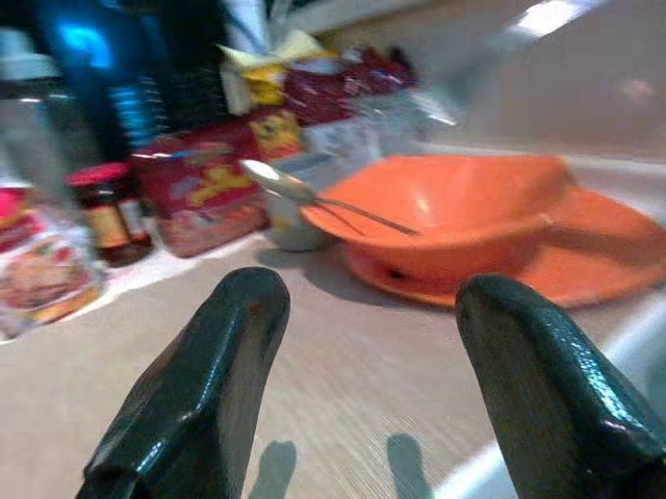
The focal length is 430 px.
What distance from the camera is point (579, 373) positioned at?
0.062 m

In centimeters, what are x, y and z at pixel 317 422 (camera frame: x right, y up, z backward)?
(-1.0, -9.1, -22.1)

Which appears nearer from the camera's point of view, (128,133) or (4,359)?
(4,359)

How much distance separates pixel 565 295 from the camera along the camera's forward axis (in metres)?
0.259

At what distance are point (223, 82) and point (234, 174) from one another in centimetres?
22.9

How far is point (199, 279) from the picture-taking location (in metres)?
0.408

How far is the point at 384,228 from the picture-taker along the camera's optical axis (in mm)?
345

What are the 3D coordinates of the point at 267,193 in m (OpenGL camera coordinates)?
(-0.066, 0.052, -0.406)

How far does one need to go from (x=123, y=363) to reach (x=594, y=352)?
1.027ft

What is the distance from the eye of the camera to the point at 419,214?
1.246 feet

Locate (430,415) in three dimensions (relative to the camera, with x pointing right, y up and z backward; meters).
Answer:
(0.047, -0.084, -0.212)

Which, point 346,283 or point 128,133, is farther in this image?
point 128,133

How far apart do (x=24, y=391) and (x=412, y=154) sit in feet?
1.551

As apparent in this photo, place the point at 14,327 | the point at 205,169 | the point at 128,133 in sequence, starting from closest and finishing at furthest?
the point at 14,327
the point at 205,169
the point at 128,133

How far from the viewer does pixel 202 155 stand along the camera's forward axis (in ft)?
1.447

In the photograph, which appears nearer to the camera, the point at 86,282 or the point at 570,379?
the point at 570,379

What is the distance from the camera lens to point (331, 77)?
49.3 centimetres

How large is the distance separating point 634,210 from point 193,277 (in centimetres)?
39.1

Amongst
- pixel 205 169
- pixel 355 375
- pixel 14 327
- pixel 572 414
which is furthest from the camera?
pixel 205 169

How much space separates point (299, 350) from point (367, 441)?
0.288ft

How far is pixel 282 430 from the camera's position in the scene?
220 millimetres

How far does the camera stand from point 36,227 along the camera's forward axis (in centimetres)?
38.1

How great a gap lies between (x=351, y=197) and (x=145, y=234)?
10.29 inches
